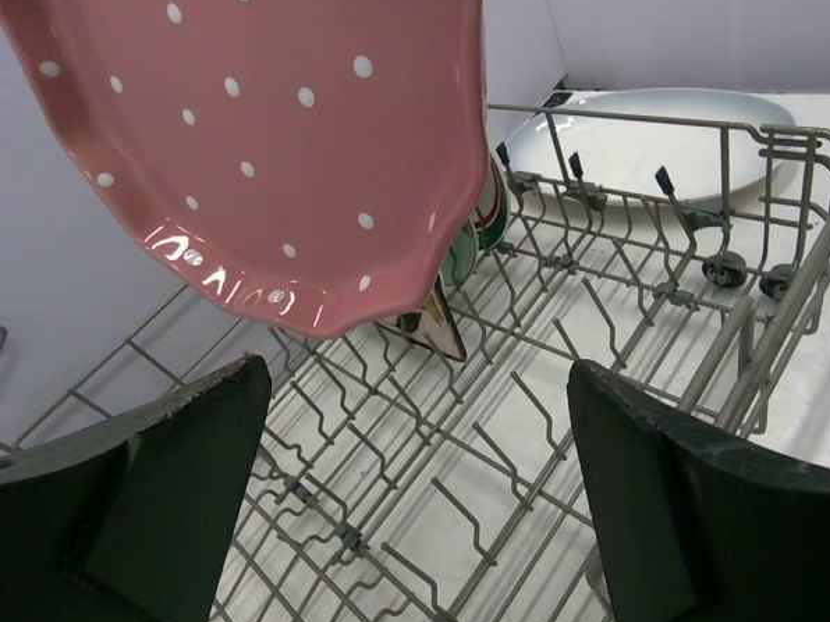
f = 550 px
Determine the axial distance between the fingertips and the pink plate located at (276, 127). Answer in a sentence.
Looking down the gripper's axis, the fingertips are behind the pink plate located at (276, 127) by 0.08 m.
How far sideways must you move the gripper to be aligned with the pink plate located at (276, 127)? Answer in a sentence.
Laterally, the pink plate located at (276, 127) lies away from the gripper tips by 0.05 m left.
